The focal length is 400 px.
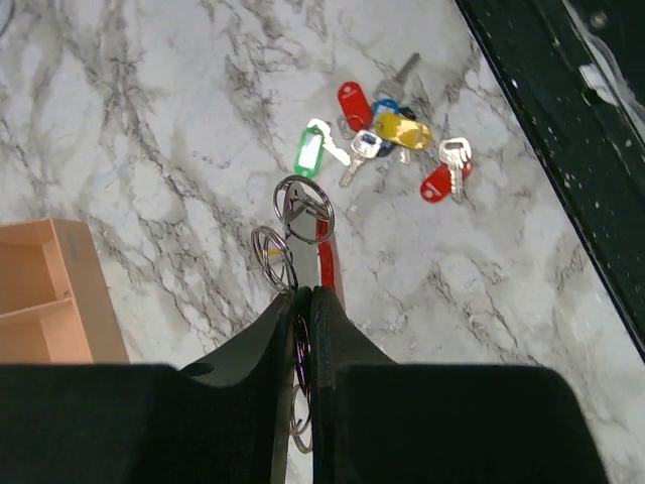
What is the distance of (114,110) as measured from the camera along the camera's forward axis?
1.360 ft

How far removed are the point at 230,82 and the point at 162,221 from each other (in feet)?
0.498

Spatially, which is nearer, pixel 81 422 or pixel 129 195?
pixel 81 422

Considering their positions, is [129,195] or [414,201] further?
[129,195]

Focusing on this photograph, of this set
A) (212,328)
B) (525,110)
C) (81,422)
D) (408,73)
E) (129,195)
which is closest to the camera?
(81,422)

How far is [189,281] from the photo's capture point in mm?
379

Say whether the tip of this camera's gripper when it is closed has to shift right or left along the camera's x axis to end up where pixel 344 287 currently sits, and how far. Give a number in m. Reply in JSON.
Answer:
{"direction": "right", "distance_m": 0.023}

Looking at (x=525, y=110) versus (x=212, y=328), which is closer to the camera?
(x=525, y=110)

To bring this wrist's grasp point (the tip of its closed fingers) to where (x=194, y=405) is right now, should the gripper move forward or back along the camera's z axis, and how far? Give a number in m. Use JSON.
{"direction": "back", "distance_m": 0.115}

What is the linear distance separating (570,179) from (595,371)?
0.482 ft

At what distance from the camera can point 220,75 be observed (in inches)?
15.23

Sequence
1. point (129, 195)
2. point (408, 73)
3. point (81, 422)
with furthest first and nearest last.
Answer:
1. point (129, 195)
2. point (408, 73)
3. point (81, 422)

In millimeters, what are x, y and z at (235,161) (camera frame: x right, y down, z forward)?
(-87, -81, 376)

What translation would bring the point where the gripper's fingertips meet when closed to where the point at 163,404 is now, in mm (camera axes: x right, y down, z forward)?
(-6, -6, -118)

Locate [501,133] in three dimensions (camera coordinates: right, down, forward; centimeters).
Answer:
(14.3, -9.3, 32.1)

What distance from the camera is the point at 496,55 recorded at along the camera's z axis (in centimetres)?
32.6

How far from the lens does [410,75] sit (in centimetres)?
34.1

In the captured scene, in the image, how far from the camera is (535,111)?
0.316m

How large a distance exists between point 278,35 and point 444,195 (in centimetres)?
21.9

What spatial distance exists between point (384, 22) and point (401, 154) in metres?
0.123

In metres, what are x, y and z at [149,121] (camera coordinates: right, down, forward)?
(-0.181, -0.129, 0.403)

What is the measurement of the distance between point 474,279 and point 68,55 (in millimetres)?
486

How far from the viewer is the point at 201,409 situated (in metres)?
0.036

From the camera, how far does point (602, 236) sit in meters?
0.299

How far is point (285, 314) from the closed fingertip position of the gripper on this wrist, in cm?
3.7

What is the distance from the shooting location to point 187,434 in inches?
1.27

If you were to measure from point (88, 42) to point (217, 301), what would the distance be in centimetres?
32.4
